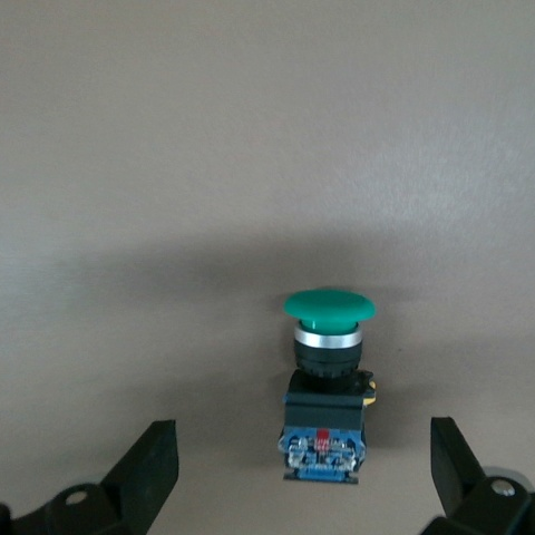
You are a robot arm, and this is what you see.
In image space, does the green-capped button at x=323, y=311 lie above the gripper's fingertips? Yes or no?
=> yes
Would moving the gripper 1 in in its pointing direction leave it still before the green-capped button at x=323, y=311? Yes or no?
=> no
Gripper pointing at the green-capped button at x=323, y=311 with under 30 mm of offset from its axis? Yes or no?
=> no
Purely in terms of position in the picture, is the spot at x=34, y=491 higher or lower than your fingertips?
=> lower
